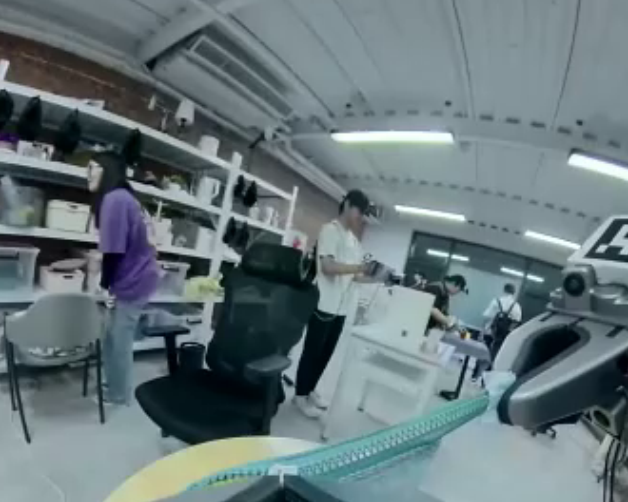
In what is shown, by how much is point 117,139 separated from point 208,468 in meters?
2.597

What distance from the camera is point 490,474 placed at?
1.594m

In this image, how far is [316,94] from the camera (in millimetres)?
3181

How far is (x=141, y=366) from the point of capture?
2015 millimetres

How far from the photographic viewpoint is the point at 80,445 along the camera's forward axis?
93.4 centimetres

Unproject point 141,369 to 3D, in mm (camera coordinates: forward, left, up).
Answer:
(1958, 1426, -921)

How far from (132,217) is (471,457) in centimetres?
292.0

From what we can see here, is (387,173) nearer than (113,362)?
No

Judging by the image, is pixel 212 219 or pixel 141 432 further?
pixel 212 219

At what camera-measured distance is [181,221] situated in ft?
8.171

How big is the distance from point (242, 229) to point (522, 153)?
322.3cm

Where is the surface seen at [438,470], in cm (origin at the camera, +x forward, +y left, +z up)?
(154.8, -93.4, -145.7)

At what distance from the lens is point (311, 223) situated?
17.038ft

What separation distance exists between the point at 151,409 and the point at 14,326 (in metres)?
0.765

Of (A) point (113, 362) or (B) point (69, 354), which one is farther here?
(A) point (113, 362)

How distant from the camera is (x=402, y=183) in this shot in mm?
5180

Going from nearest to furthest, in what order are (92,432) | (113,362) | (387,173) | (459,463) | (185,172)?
(92,432) → (113,362) → (459,463) → (185,172) → (387,173)

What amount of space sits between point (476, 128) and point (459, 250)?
3273mm

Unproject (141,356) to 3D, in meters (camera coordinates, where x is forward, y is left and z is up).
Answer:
(2.202, 1.576, -0.898)

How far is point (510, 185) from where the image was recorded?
386.8cm

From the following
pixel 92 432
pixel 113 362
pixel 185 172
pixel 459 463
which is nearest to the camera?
pixel 92 432

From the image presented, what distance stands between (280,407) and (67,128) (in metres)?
2.481

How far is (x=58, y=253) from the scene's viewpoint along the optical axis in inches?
74.66
